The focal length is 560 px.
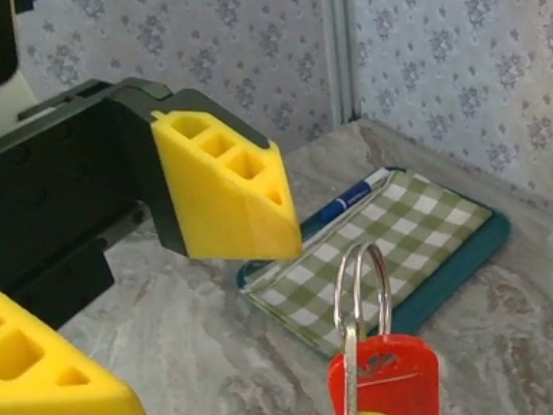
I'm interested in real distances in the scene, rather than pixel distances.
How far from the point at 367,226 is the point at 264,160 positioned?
21.78 inches

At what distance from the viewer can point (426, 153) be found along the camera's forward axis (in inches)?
33.57

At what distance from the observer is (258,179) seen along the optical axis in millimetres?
182

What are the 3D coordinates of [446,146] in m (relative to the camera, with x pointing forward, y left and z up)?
(0.840, -0.260, 0.094)

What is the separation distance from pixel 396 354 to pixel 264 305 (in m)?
0.54

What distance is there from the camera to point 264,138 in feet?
0.64

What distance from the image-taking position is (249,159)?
0.623 ft

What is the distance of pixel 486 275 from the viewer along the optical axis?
25.07 inches

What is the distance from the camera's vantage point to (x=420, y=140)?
884mm

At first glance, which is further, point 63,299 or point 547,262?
point 547,262

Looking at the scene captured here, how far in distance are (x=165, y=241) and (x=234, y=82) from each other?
2.191ft

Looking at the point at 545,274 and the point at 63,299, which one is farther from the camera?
the point at 545,274

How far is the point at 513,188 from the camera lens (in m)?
0.76

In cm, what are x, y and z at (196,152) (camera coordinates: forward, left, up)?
(18.5, 2.5, 1.8)

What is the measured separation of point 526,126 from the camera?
69.6 cm

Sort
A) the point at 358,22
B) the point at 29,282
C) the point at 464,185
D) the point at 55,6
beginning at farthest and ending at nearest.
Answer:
the point at 358,22 > the point at 464,185 > the point at 55,6 > the point at 29,282

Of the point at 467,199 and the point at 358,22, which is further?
the point at 358,22

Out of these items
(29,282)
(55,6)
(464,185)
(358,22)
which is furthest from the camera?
(358,22)

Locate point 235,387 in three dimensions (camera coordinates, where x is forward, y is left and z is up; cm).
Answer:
(57.8, 4.2, -18.6)

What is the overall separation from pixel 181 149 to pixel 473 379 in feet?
1.50

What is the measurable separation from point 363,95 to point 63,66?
0.48 m

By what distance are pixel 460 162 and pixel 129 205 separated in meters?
0.69

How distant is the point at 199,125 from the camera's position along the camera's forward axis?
196 mm
